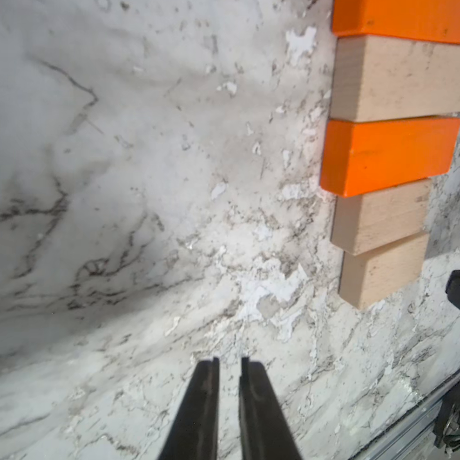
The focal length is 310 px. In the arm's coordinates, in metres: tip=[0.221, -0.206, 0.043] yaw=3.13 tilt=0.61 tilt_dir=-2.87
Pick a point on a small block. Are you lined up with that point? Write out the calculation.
Small block: pixel (382, 216)
Where the gripper would land if lowered vertically: (181, 314)
Error right in the picture ≈ 0.098 m
Error up in the picture ≈ 0.022 m
Picture right, in the arm's axes = (cos(yaw), sin(yaw)) = (cos(3.13), sin(3.13)) = (-1.000, 0.012)
Picture up, in the arm's axes = (-sin(yaw), cos(yaw)) = (-0.012, -1.000)
Move = error right * picture right + error up * picture up = 0.098 * (-1.000, 0.012) + 0.022 * (-0.012, -1.000) = (-0.098, -0.021) m
Target = tip + move = (0.221, -0.206) + (-0.098, -0.021) = (0.123, -0.227) m
Length of the move = sqrt((-0.098)^2 + (-0.021)^2) = 0.100 m
Lined up (within 0.02 m)? 0.100 >= 0.02, so no
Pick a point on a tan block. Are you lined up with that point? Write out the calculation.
Tan block: pixel (397, 78)
Where the gripper would land if lowered vertically: (181, 314)
Error right in the picture ≈ 0.092 m
Error up in the picture ≈ 0.081 m
Picture right, in the arm's axes = (cos(yaw), sin(yaw)) = (cos(3.13), sin(3.13)) = (-1.000, 0.012)
Picture up, in the arm's axes = (-sin(yaw), cos(yaw)) = (-0.012, -1.000)
Move = error right * picture right + error up * picture up = 0.092 * (-1.000, 0.012) + 0.081 * (-0.012, -1.000) = (-0.093, -0.080) m
Target = tip + move = (0.221, -0.206) + (-0.093, -0.080) = (0.128, -0.286) m
Length of the move = sqrt((-0.093)^2 + (-0.080)^2) = 0.123 m
Lined up (within 0.02 m)? 0.123 >= 0.02, so no
